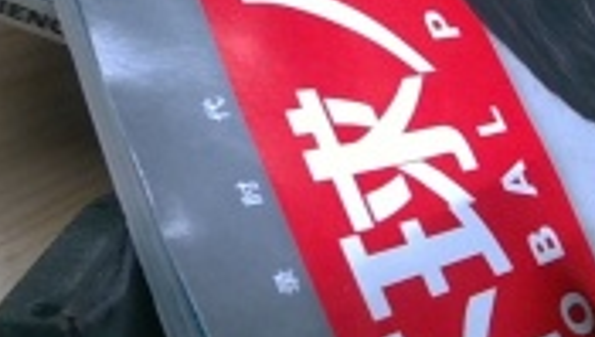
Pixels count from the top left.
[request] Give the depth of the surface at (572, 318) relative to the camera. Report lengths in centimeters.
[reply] Around 9.0 centimetres
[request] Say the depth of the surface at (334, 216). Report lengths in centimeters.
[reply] Around 8.5 centimetres
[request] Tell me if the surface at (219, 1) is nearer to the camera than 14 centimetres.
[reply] Yes
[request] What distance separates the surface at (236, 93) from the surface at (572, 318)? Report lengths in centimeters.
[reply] Around 4.9 centimetres
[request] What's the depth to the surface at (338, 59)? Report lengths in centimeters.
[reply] Around 10.3 centimetres
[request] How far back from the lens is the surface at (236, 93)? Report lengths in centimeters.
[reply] Around 8.0 centimetres
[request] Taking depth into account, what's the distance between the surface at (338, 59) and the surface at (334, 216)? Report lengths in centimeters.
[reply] Around 2.7 centimetres
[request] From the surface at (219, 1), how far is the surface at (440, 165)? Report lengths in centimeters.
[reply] Around 4.0 centimetres
